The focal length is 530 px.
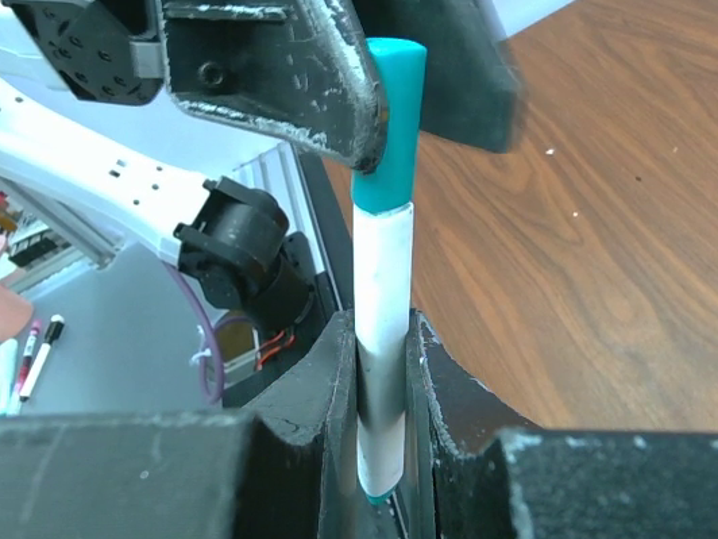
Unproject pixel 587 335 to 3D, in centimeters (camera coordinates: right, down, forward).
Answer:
(16.8, 4.9, 38.2)

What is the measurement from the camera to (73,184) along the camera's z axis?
15.62 inches

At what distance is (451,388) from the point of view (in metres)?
0.090

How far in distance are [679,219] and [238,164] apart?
0.548 metres

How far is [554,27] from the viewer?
62.4cm

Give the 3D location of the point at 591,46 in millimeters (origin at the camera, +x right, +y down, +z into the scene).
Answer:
(261, -250, 574)

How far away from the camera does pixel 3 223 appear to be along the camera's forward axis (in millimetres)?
2240

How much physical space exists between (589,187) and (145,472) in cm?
48.7

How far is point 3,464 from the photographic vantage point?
34 mm

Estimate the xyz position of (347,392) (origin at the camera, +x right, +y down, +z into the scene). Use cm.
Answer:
(-0.2, 2.1, 9.3)

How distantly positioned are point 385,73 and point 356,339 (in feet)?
0.192

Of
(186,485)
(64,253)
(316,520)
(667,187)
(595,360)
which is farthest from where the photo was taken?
(64,253)

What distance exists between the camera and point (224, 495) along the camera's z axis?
3.5 cm

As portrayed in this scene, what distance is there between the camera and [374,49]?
0.087 meters

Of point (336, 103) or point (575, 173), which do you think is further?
point (575, 173)

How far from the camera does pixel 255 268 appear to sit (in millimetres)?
415

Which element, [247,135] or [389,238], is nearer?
[389,238]

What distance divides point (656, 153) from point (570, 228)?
0.345ft

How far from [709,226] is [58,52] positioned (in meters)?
0.434

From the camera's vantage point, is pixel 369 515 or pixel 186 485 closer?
pixel 186 485

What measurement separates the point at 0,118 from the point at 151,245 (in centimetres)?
13.6

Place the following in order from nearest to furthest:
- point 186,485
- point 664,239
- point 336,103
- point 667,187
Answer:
point 186,485 → point 336,103 → point 664,239 → point 667,187

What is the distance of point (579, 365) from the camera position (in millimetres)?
371
